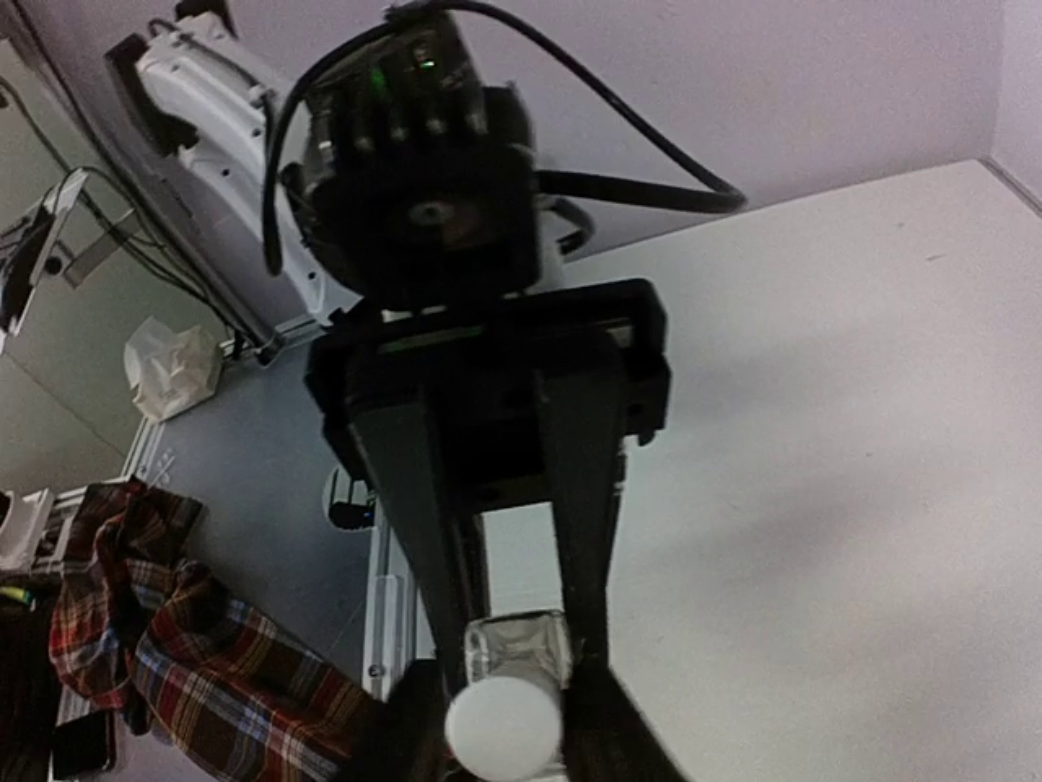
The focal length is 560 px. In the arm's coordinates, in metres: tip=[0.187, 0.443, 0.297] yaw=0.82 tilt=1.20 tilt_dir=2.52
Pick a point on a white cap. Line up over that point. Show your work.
White cap: at (505, 725)
Going straight down, the gripper lands at: (658, 753)
Gap right in the picture ≈ 0.003 m
Gap up in the picture ≈ -0.012 m, ignoring height (the point only appears above the landing spot because of the viewpoint)
Picture right, in the arm's axes = (cos(yaw), sin(yaw)) = (cos(0.82), sin(0.82)) = (0.682, 0.731)
Picture up, in the arm's axes = (-sin(yaw), cos(yaw)) = (-0.731, 0.682)
Move = gap right × picture right + gap up × picture up = 0.003 × (0.682, 0.731) + (-0.012) × (-0.731, 0.682) = (0.011, -0.006) m
Target = tip + move = (0.187, 0.443) + (0.011, -0.006) = (0.198, 0.437) m
Length of the move = √(0.011² + (-0.006)²) = 0.013 m
Already lined up (within 0.02 m)? 0.013 < 0.02, so yes
